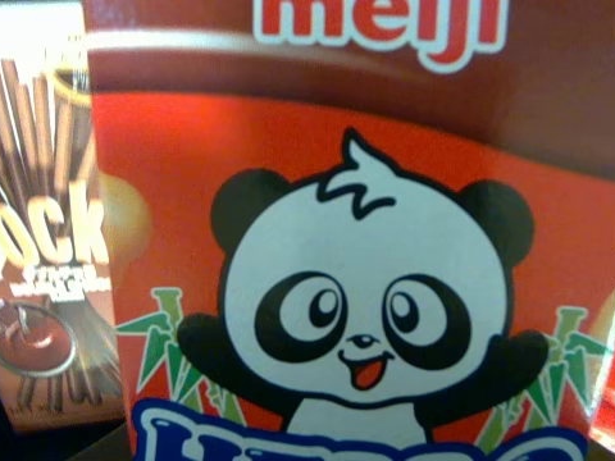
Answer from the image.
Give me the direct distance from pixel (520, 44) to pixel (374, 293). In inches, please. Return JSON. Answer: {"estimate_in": 1.4}
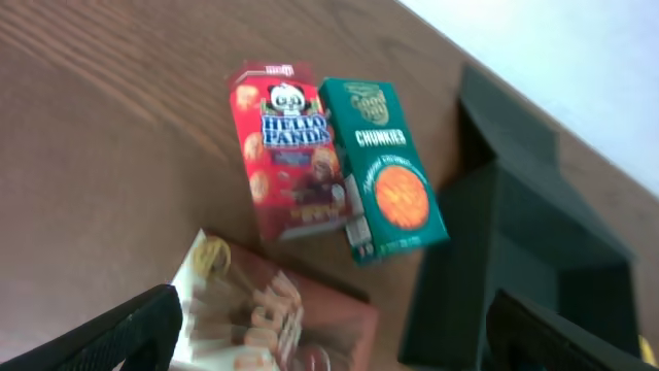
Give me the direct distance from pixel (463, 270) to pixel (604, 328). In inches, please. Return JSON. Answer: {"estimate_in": 7.5}
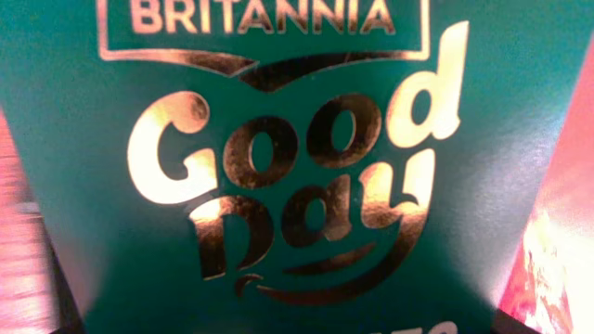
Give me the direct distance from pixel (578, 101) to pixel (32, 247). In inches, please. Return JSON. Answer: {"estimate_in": 19.4}
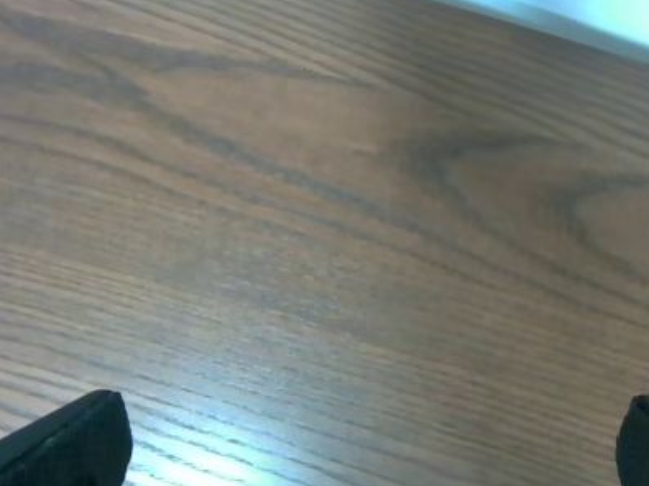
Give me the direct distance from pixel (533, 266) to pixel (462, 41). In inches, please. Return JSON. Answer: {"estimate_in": 5.7}
